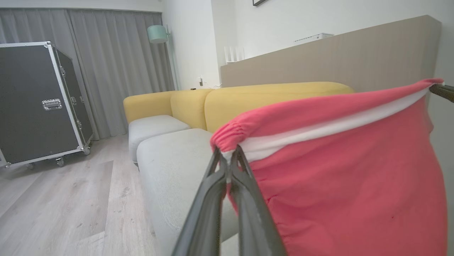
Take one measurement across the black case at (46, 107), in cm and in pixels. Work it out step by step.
True size ~ 117.2 cm
Opposite edges: (46, 41), (46, 158)
Size in pixels = 158 - 41 = 117 px
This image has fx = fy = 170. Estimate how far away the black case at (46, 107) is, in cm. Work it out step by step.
Depth = focal length * true size / size in pixels = 170 * 117.2 / 117 = 170.3 cm
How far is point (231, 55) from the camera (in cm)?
177.7
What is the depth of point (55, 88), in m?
1.689
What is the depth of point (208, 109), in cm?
149.7
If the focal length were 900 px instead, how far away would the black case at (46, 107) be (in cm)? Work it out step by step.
Depth = focal length * true size / size in pixels = 900 * 117.2 / 117 = 901.5 cm
